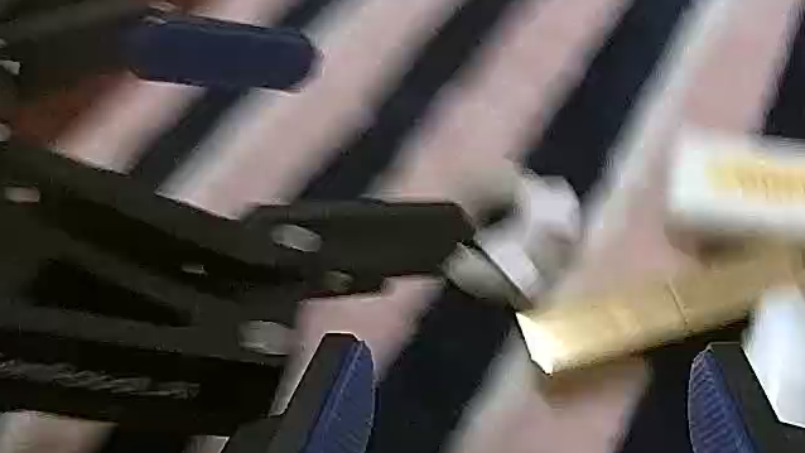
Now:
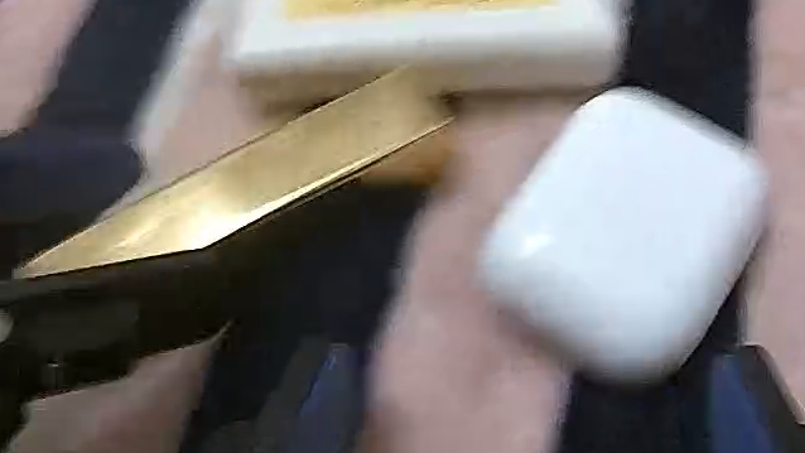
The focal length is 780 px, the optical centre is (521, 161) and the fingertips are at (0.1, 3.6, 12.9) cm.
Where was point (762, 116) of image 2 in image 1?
out of view
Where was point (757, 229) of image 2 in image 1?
out of view
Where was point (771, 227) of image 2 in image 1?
out of view
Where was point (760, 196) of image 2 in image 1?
out of view
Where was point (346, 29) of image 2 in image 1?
[753, 208]
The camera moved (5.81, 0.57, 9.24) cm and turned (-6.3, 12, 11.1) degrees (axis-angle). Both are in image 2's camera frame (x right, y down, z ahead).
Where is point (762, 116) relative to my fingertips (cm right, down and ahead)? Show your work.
In image 1: out of view, so can't triangulate
Depth by eye ≈ 16.7 cm
Right of the camera ≈ 5.4 cm
Down from the camera ≈ -1.0 cm
From the fingertips = (right, down, depth) − fingertips = (5.4, -1.0, 16.7) − (0.1, 3.6, 12.9) = (5.3, -4.6, 3.8) cm
Between the fingers? no
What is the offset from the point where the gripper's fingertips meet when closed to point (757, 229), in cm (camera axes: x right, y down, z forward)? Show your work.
In image 1: out of view, so can't triangulate
Depth by eye ≈ 14.3 cm
Right of the camera ≈ 4.5 cm
Down from the camera ≈ 1.3 cm
From the fingertips = (right, down, depth) − fingertips = (4.5, 1.3, 14.3) − (0.1, 3.6, 12.9) = (4.4, -2.3, 1.4) cm
Between the fingers? no
